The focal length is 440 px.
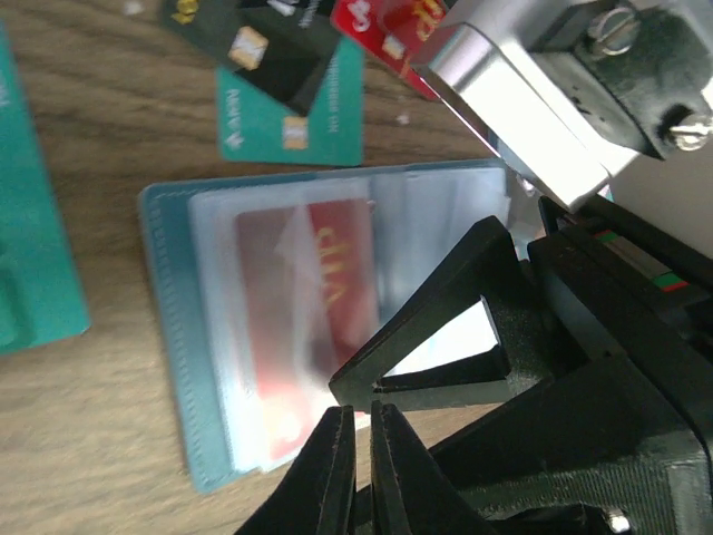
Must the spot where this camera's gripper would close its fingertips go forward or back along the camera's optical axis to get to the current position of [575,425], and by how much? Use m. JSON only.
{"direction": "back", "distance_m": 0.020}

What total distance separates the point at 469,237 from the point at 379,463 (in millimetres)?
90

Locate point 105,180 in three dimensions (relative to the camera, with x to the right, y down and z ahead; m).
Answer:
(-0.074, -0.027, 0.126)

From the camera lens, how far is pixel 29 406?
12.4cm

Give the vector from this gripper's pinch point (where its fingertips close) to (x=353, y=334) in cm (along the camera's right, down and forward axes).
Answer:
(-0.3, -1.0, 7.4)

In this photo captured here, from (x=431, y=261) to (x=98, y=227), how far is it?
12.2 cm

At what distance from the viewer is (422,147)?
0.607ft

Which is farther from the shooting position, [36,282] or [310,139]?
[310,139]

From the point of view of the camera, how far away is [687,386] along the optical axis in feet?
0.22

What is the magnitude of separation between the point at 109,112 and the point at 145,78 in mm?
14

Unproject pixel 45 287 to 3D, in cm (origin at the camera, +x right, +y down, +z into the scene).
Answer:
(-8.9, 0.4, 12.1)

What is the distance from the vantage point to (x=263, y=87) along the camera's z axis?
0.474ft

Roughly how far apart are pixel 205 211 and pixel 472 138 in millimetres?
126

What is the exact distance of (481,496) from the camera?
0.268ft

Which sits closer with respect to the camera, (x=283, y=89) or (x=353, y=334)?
(x=283, y=89)

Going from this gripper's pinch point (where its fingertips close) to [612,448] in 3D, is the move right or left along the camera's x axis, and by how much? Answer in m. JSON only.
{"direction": "right", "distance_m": 0.039}

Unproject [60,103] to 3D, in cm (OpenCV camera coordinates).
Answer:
(-8.2, -4.6, 11.7)

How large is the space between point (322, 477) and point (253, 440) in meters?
0.10

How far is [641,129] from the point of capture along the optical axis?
70 millimetres

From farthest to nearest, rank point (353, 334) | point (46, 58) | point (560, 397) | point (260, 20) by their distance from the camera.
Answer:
point (353, 334), point (260, 20), point (46, 58), point (560, 397)

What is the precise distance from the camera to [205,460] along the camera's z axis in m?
0.15

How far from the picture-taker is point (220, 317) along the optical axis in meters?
0.14

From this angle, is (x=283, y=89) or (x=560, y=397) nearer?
(x=560, y=397)

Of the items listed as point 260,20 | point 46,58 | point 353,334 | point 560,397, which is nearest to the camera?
point 560,397

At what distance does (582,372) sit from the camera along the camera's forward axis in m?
0.08

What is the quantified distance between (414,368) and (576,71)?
139 millimetres

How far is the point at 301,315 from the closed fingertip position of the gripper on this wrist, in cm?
6.6
